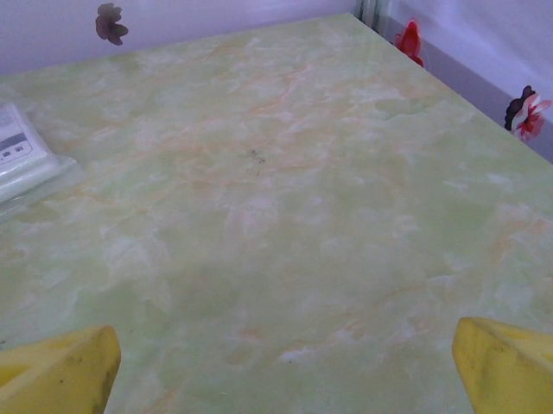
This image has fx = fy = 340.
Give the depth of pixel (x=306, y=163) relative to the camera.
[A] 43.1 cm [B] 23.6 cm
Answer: B
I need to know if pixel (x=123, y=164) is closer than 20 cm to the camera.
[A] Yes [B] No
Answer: B
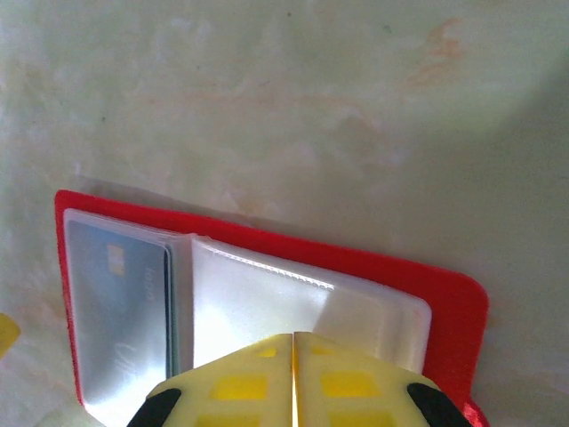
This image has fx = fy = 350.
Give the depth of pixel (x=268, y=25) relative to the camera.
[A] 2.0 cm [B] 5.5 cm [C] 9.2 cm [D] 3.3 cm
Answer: C
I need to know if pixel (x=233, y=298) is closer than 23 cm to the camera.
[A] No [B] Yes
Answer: B
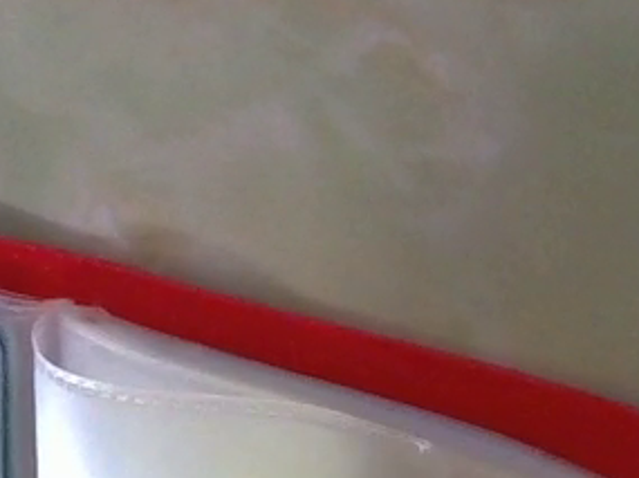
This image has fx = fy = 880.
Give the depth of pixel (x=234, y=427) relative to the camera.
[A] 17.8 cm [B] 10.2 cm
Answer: B
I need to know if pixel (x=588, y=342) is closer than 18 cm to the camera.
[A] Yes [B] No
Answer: A
